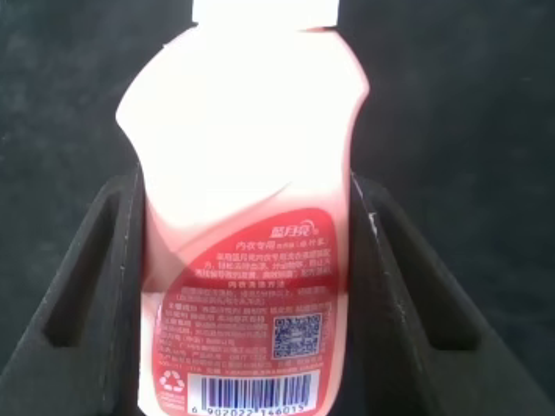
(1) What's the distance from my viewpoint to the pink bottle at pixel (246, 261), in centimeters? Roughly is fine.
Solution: Roughly 10cm.
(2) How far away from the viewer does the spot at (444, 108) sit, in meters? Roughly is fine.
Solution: Roughly 0.13m.
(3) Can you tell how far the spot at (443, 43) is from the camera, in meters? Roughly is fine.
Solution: Roughly 0.12m.
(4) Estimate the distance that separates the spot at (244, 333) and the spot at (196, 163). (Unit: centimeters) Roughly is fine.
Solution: Roughly 4cm.
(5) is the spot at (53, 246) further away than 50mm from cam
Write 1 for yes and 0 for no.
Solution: 1
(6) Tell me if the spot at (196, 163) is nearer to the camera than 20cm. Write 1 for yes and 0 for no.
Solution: 1
